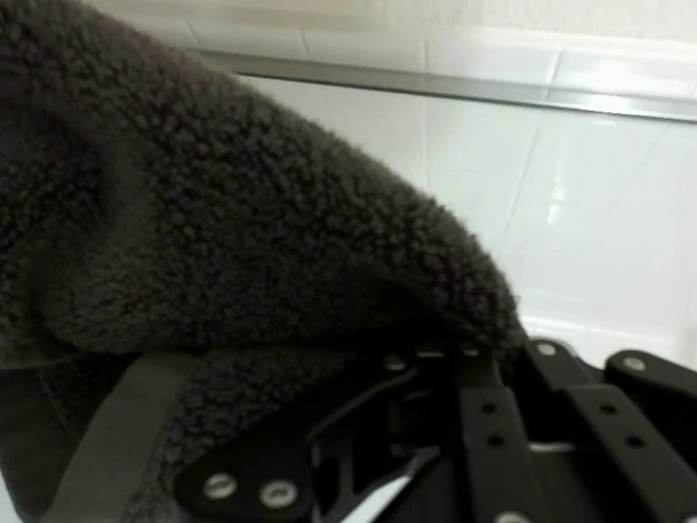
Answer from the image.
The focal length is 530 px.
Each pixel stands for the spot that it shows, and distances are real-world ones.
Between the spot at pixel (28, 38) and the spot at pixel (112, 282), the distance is 6 cm.
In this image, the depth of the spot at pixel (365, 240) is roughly 12 cm.
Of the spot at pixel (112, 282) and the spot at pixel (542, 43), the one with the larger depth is the spot at pixel (542, 43).
